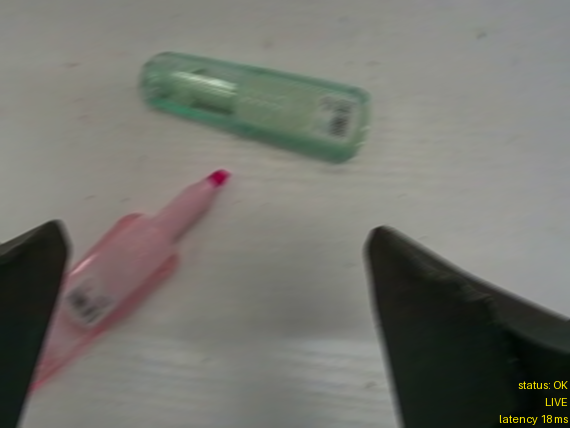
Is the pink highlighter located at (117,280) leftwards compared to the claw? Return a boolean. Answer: True
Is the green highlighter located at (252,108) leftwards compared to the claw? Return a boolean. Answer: False
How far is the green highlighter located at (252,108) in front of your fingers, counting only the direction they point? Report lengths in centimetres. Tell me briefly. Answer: 6.4 centimeters from the fingertips.
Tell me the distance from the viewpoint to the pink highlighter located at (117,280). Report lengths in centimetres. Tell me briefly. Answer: Roughly 19.4 centimeters from the viewpoint.
